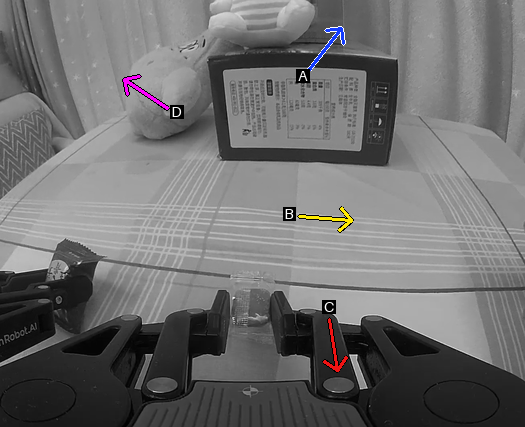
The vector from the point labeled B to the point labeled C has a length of 8 in.
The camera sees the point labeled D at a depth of 35 in.
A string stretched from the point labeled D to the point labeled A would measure 32 in.
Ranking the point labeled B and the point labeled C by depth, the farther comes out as the point labeled B.
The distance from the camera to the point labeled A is 14 in.
